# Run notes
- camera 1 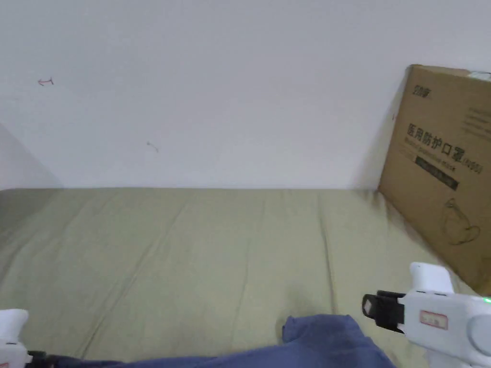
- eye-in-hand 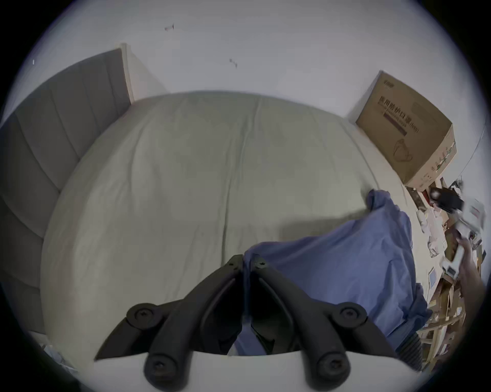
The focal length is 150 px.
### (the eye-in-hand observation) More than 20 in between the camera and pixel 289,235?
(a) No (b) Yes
(a) No

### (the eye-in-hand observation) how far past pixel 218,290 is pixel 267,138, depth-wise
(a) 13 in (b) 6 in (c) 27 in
(a) 13 in

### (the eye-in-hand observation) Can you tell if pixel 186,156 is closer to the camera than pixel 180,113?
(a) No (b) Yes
(b) Yes

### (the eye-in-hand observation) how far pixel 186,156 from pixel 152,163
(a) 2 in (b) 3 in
(b) 3 in

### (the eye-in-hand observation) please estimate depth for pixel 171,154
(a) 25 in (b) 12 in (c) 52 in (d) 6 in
(b) 12 in

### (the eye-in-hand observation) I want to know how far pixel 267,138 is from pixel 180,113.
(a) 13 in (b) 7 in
(a) 13 in

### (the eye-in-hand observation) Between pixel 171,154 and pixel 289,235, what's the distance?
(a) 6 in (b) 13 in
(b) 13 in

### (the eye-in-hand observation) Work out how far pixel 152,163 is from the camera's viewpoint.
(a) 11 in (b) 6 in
(a) 11 in

